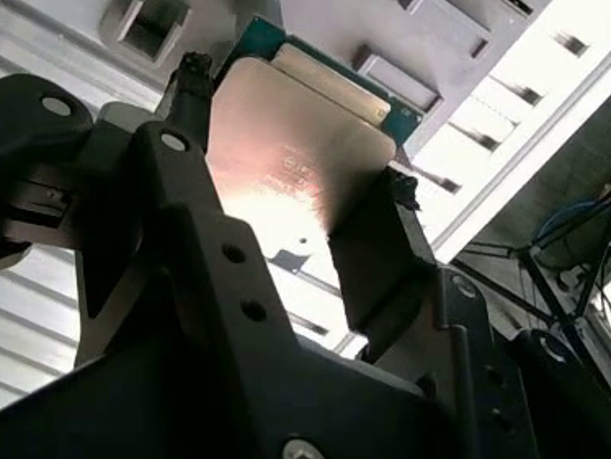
**Tell me the distance from the viewpoint to pixel 453,159. (in cm) No need to be exact. Leave out the unit.**
46

**In this picture, how far from the camera is the cpu at 296,155, in cm? No need to be exact. Leave out the unit.**
14

**Pixel 564,198 closer than 200 cm to the lens? Return a boolean.**
true

**How far away from the viewer does pixel 345,407 sit, in cm? No need to be exact. Leave out the unit.**
8

